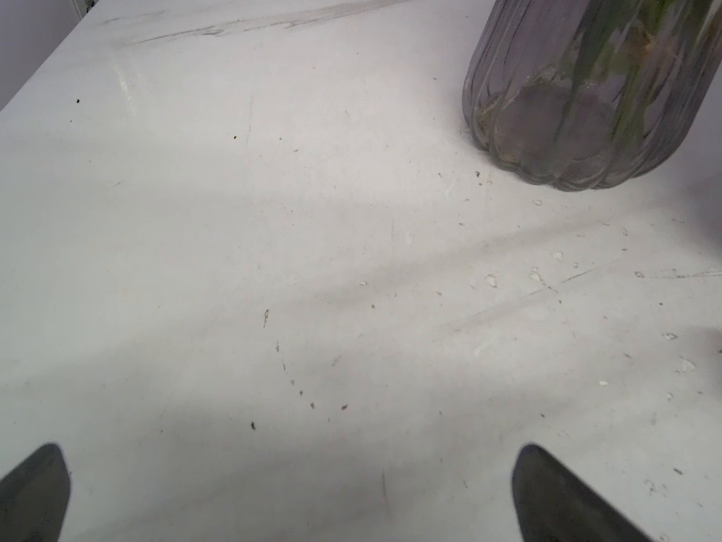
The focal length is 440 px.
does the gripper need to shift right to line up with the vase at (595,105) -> Yep.
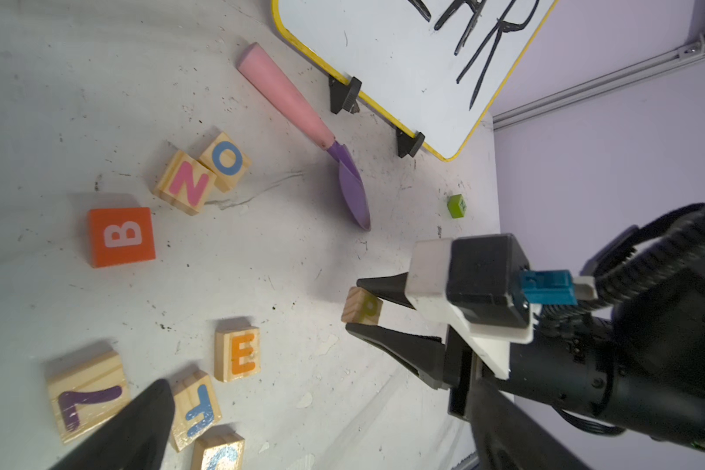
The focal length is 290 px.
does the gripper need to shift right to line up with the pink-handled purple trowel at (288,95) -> Nope.
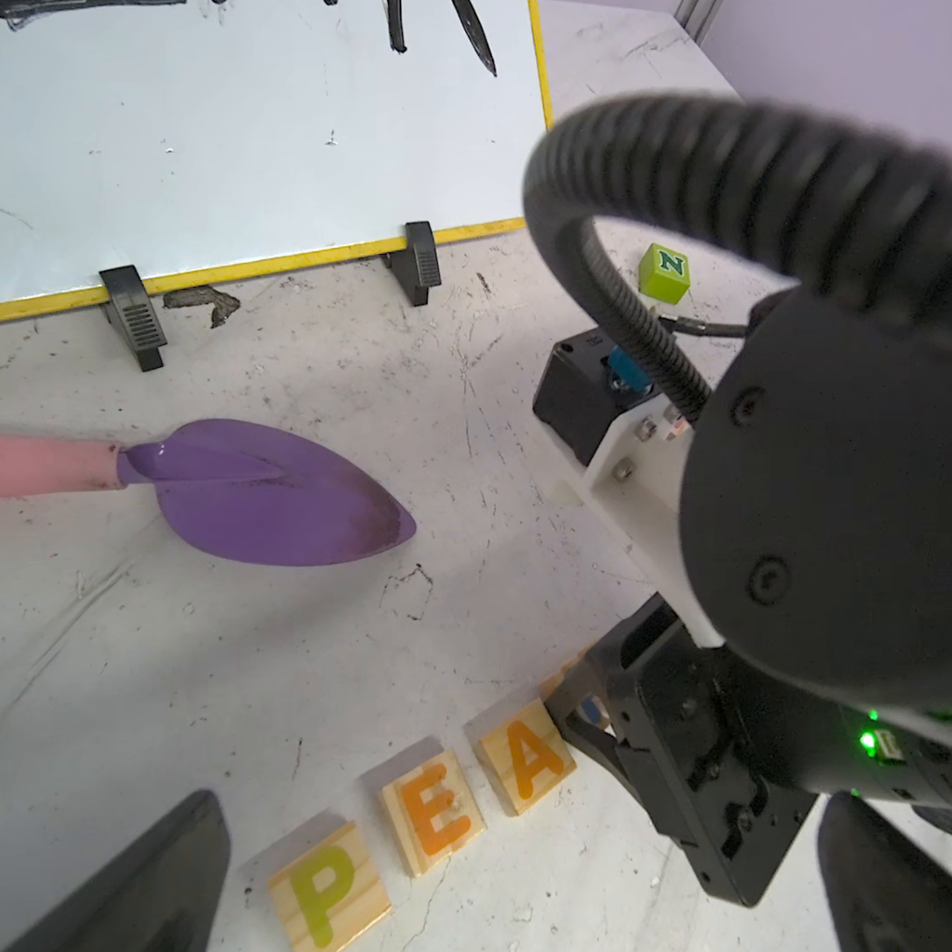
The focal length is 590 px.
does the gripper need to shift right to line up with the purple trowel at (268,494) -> Nope.
